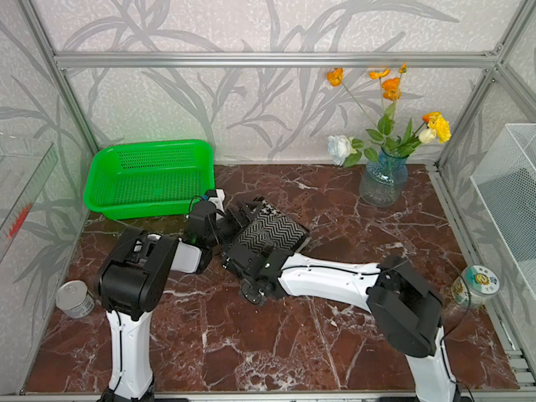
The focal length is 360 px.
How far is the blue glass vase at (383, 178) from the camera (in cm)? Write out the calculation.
True size ≈ 13.1 cm
Endpoints: (360, 173), (406, 183)
Size in pixels = √((406 − 360)² + (183 − 173)²) = 47 px
Distance = focal length × true size ÷ size in pixels = 360 × 13.1 ÷ 47 = 100.3 cm
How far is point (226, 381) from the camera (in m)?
0.81
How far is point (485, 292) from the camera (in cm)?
84.9
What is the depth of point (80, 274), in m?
0.97
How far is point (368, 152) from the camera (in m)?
0.93
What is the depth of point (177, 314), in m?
0.90
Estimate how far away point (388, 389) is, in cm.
79.5
